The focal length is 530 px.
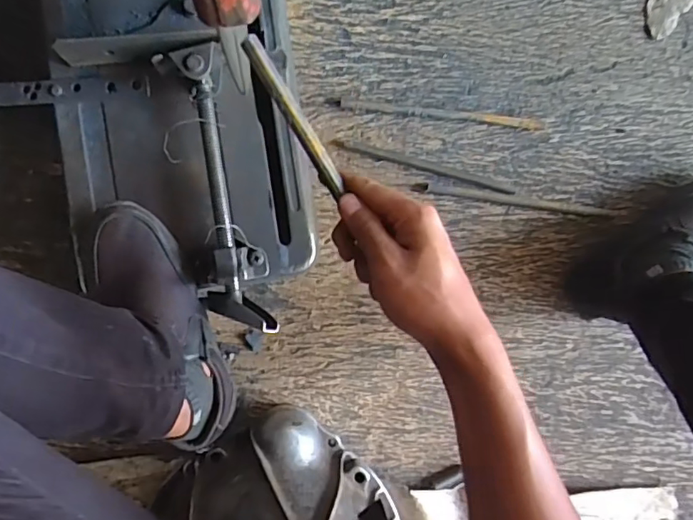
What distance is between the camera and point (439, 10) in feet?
2.169

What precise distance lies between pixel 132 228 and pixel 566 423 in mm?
567

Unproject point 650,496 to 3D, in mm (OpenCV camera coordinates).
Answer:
(390, 303, 676)

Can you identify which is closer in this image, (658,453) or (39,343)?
(39,343)

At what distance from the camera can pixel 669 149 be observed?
68.0cm

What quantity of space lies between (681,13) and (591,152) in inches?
8.72

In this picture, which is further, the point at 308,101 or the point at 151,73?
the point at 308,101

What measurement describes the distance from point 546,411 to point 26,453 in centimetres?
58.4

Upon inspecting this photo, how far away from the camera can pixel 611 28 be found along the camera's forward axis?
2.222 ft

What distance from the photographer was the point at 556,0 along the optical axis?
2.202ft

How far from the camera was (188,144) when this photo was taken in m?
0.559

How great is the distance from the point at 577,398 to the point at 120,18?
69.7 cm

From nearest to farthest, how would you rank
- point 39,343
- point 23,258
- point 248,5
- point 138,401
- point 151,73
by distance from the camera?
1. point 248,5
2. point 39,343
3. point 138,401
4. point 151,73
5. point 23,258

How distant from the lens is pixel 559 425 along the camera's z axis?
673mm

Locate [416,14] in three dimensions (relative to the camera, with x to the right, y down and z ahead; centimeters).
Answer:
(8.7, -30.6, 65.9)

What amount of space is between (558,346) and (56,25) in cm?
68.4

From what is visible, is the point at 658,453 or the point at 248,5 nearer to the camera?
the point at 248,5

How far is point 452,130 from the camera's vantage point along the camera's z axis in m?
0.658

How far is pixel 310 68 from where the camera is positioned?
648 mm

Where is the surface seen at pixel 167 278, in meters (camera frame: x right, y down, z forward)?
(-0.175, 0.018, 0.515)

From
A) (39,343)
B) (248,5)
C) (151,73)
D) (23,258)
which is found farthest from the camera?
(23,258)

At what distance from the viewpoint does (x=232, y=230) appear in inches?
21.47

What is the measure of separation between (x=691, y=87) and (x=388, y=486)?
0.642 metres
